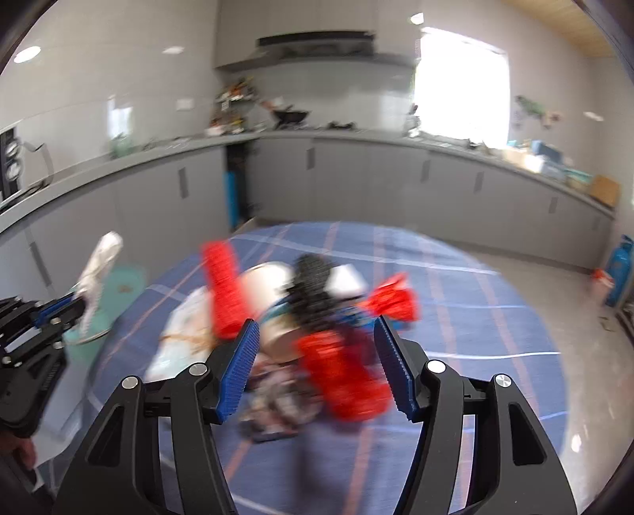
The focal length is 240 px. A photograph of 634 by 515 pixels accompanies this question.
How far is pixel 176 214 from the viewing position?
3.413 feet

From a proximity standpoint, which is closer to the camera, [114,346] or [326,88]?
[114,346]

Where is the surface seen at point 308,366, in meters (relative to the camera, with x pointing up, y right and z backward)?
(-0.072, -0.003, -0.155)

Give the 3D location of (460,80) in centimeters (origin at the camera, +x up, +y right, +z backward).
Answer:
(164.3, 134.4, -147.1)

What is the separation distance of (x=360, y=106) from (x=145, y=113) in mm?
1741

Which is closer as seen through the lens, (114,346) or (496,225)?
(114,346)

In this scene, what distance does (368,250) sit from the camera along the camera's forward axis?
16.56 inches

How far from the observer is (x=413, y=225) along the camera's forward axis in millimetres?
1723

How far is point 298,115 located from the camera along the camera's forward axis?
1.71 meters

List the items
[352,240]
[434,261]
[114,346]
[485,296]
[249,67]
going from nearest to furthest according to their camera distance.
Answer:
[114,346] < [485,296] < [434,261] < [352,240] < [249,67]

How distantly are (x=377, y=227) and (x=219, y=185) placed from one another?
45.95 inches

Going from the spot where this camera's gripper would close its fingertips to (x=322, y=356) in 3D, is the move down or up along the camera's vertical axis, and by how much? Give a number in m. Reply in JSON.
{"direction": "down", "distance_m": 0.024}

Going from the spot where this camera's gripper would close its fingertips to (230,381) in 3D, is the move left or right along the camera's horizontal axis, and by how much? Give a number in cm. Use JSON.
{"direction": "left", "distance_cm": 2.9}

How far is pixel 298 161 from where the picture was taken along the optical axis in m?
1.68

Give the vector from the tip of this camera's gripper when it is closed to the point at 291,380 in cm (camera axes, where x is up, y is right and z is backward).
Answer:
(-5.5, -1.8, -4.0)

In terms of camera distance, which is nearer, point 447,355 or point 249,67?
point 447,355

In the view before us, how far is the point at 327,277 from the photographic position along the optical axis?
0.26 m

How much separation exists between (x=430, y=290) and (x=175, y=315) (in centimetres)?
32.6

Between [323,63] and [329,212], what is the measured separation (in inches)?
56.15

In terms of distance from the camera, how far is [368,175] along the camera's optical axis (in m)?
1.62

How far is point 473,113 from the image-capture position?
144.3 centimetres

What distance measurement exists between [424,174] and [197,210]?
4.825 ft

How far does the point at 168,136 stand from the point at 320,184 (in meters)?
1.22

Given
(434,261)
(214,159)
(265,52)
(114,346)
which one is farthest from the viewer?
(265,52)

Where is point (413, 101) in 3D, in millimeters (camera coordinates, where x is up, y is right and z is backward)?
(1401, 880, -1704)

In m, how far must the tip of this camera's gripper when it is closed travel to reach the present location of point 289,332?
0.08

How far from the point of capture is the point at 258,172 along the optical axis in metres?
1.78
